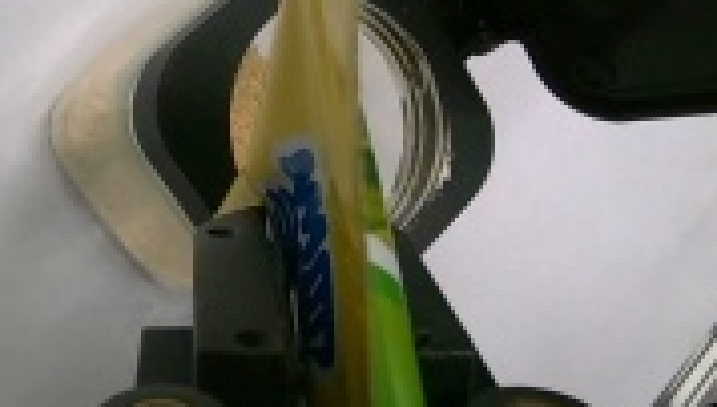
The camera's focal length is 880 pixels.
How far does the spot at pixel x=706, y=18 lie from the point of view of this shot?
7.2 inches

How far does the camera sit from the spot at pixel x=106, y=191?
8.8 inches

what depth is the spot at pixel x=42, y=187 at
9.3 inches

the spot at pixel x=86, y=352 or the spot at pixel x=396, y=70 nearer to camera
the spot at pixel x=396, y=70

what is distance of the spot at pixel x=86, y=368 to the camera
9.6 inches

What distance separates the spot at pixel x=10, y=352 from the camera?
9.1 inches

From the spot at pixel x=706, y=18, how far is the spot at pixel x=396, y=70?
2.4 inches

